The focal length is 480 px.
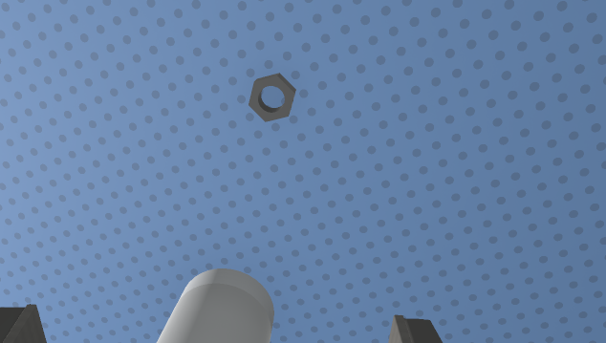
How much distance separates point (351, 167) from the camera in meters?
0.237

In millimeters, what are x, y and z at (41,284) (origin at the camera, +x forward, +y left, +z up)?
(272, 153, -66)

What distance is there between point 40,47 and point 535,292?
0.277 m

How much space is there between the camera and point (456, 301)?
0.259m

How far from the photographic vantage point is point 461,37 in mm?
215

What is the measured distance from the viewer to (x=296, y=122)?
0.760ft

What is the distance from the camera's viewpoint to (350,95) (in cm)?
22.6

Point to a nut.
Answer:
(262, 107)

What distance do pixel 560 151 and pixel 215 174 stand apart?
16.4cm

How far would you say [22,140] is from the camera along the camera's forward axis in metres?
0.243

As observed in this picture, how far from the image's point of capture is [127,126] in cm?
23.7

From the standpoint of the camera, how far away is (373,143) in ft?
0.764

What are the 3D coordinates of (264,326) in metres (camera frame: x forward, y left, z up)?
(0.241, 0.020, -0.078)
